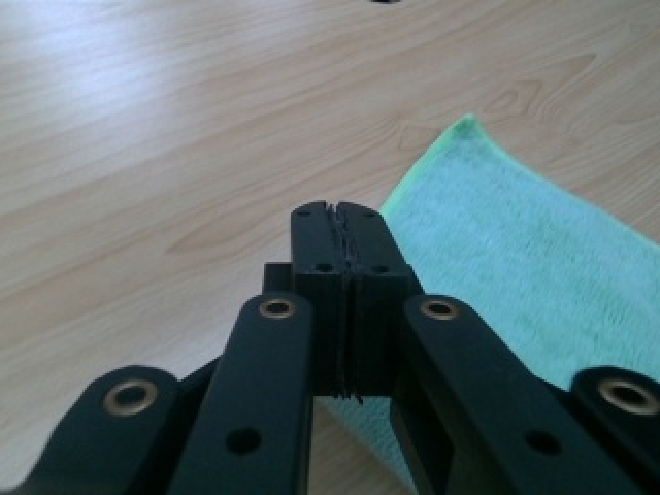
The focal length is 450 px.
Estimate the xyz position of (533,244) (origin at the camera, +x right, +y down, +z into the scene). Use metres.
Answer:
(0.094, -0.001, 0.213)

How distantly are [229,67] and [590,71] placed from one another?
0.24 metres

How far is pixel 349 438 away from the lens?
0.14m

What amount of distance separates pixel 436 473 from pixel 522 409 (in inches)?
0.80

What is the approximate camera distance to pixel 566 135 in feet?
0.88

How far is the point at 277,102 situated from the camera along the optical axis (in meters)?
0.23

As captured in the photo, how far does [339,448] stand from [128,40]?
0.23 m

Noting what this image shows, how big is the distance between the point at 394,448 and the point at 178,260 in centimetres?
10.2

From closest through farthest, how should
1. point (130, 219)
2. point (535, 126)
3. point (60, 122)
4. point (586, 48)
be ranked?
point (130, 219) < point (60, 122) < point (535, 126) < point (586, 48)

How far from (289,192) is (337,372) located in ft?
0.42

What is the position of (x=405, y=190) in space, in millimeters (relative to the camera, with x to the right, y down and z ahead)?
(35, -27, 213)

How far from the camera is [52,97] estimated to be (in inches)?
7.99

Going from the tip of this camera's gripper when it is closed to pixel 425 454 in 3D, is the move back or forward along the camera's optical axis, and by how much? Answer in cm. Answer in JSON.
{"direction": "back", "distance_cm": 4.0}

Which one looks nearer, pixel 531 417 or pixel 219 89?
pixel 531 417

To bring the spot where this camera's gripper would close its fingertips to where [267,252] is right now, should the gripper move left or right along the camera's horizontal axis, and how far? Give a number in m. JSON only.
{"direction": "left", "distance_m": 0.029}

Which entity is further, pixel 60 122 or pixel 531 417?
pixel 60 122

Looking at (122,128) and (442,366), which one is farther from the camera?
(122,128)

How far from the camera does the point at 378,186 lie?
21.3cm

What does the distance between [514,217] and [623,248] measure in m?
0.06

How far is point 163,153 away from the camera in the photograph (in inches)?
7.79

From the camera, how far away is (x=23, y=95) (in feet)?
0.66

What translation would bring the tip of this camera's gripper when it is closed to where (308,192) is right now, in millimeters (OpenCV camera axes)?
(-13, -27, 91)

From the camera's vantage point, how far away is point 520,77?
29.2 cm

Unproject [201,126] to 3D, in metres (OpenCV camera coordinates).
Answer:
(-0.062, -0.058, 0.212)

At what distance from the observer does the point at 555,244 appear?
8.51 inches

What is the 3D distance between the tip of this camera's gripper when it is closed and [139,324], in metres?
0.09

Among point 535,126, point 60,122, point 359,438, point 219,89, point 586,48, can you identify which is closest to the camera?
point 359,438
